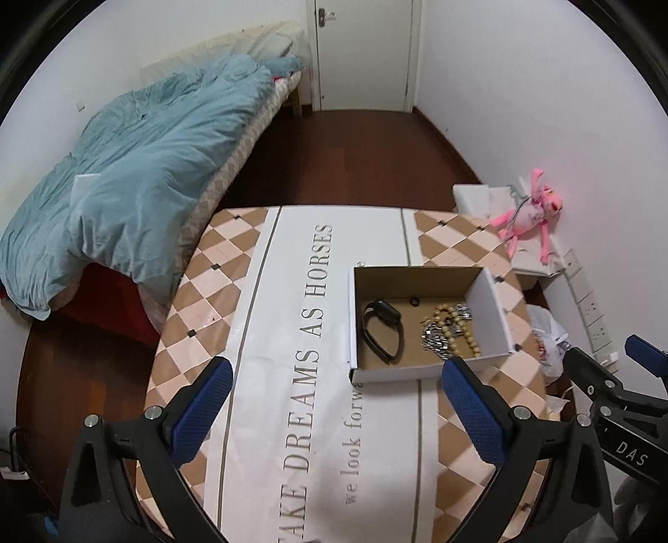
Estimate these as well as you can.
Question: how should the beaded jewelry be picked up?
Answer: grip it gently and lift slowly so the beads don't snag or snap.

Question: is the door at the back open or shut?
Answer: the door is shut.

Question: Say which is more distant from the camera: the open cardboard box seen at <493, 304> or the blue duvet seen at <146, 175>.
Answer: The blue duvet

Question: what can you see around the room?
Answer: a bed with bedding, a table, an open box with small items, a pink plush toy and a door

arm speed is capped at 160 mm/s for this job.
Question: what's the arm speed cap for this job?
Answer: 160 mm/s

